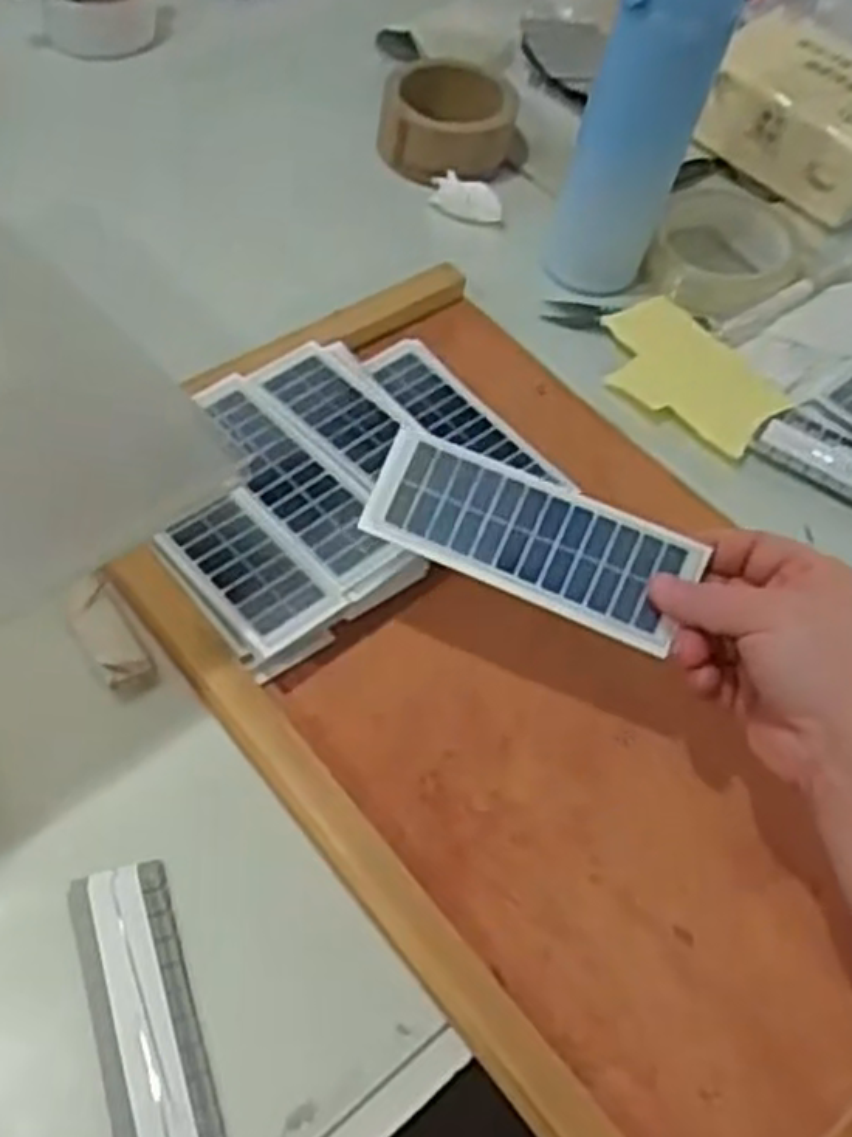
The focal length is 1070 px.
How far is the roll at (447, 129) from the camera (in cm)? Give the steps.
Endpoints: (378, 124), (516, 123)
True size ≈ 9.8 cm
Size in pixels = √((516 - 378)² + (124 - 123)²) = 138 px
Depth = focal length × true size / size in pixels = 1070 × 9.8 / 138 = 76.0 cm
